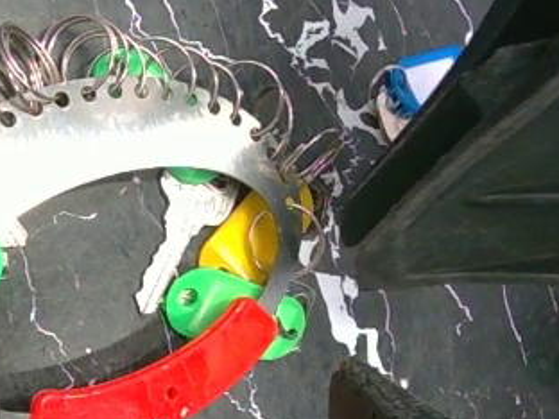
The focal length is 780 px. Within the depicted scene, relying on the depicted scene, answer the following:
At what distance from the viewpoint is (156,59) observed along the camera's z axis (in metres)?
0.227

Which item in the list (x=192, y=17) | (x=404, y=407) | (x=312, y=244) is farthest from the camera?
(x=312, y=244)

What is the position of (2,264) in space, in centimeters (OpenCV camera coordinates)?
(-7.0, 1.4, 18.8)

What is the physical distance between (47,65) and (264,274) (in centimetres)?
8.9

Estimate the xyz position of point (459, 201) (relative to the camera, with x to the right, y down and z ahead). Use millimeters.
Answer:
(45, -2, 209)

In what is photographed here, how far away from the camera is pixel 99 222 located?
0.213 m

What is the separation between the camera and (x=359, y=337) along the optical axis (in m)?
0.271

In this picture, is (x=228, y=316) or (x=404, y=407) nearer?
(x=404, y=407)

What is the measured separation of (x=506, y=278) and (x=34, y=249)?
125 millimetres

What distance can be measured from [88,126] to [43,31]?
3.2 cm

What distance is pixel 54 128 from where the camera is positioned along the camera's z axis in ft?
0.627

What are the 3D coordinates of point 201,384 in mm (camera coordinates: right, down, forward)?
(-21, 48, 208)

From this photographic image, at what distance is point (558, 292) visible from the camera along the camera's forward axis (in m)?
0.345

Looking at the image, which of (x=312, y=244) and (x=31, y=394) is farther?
(x=312, y=244)

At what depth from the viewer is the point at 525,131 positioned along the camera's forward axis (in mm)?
201

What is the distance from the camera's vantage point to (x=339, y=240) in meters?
0.269

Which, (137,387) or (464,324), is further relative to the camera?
(464,324)

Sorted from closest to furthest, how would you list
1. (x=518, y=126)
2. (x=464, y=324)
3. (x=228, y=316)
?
(x=518, y=126), (x=228, y=316), (x=464, y=324)

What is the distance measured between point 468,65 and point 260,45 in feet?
0.213

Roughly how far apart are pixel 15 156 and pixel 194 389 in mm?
78

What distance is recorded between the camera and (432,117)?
228mm

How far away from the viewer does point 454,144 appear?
0.745 feet

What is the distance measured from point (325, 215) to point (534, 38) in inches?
3.24
